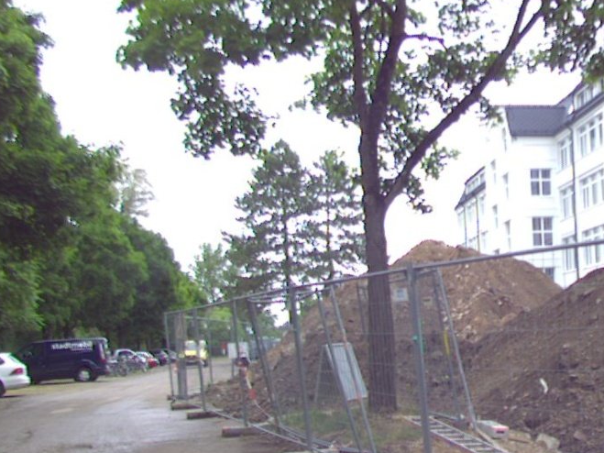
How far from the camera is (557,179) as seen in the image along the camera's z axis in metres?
72.5

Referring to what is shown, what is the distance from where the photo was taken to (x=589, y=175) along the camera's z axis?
65669 mm

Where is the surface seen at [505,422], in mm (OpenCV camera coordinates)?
(2810, 2614, 12269)

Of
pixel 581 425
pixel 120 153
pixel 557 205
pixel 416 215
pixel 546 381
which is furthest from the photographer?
pixel 557 205

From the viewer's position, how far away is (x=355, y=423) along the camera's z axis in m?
10.9

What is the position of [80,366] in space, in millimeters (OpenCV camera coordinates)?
(-9944, 6317, 43824)

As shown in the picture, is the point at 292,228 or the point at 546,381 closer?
the point at 546,381

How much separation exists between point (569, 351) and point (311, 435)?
4505mm

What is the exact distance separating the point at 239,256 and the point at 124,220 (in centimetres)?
1327

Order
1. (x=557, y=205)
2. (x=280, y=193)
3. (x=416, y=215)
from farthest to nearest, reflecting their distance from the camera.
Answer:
(x=280, y=193), (x=557, y=205), (x=416, y=215)

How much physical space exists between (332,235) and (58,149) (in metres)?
51.7

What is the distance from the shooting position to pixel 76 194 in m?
22.7

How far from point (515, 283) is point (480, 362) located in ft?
40.0

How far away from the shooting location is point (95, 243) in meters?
59.1

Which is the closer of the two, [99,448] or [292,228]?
[99,448]

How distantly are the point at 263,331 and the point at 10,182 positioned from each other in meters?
12.1

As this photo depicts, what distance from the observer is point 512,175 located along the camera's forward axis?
73.1 metres

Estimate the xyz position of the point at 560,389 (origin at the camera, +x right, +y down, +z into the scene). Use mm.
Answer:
(3558, 2156, 12144)

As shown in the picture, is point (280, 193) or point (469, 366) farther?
point (280, 193)

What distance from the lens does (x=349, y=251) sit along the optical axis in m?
72.8

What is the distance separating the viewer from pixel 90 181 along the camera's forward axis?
23.7 m

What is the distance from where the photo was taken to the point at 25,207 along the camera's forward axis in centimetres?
2260

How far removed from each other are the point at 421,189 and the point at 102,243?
45.3 metres
